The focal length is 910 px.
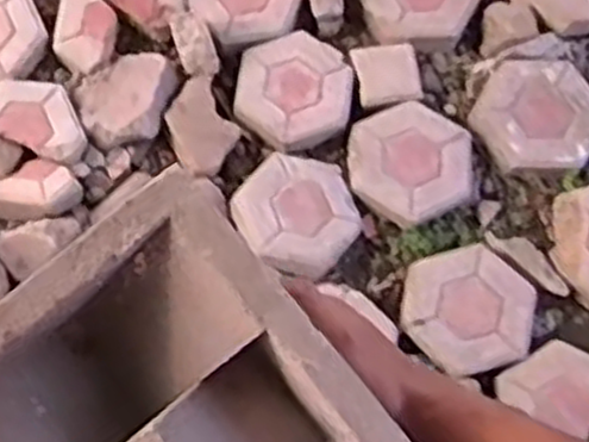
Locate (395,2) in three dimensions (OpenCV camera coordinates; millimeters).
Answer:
(177, -403, 1744)

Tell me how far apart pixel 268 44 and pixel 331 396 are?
1258mm

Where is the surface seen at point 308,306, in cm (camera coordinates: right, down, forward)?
(0.6, 4.8, 52.1)

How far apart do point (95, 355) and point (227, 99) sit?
1.187m

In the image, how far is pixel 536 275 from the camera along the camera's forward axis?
1630 mm

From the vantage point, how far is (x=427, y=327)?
1.553m

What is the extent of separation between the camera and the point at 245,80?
5.387 ft

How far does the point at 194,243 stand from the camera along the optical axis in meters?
0.483

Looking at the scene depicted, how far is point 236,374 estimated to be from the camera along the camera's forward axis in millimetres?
526

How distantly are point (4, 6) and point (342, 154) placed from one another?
2.195 feet

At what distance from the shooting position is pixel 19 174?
152.9 cm

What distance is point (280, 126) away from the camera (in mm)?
1635

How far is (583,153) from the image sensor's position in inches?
67.50

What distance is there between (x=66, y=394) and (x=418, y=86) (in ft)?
4.183

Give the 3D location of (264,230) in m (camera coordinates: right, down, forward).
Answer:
(-0.055, 0.016, 1.553)

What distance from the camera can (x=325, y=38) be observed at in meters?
1.716

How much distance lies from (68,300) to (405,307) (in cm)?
116.0
